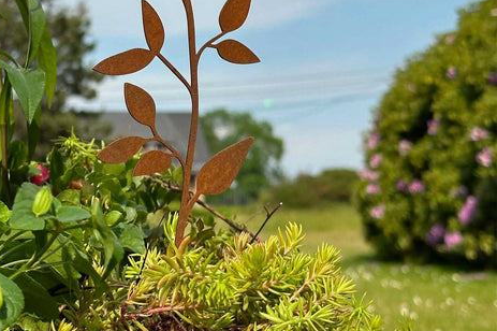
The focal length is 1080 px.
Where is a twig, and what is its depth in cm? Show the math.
Location: (209, 209)
Edges: (145, 175), (257, 233)
Apparent size = √((257 - 145)² + (233 - 175)²) = 126 px
Actual size ≈ 10.1 cm
Distance = focal length · actual size / apparent size = 1080 · 10.1 / 126 = 86.6 cm
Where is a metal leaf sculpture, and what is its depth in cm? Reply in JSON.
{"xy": [156, 40], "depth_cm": 76.5}
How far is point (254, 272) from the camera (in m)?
0.72
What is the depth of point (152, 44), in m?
0.76
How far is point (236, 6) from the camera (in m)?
0.78
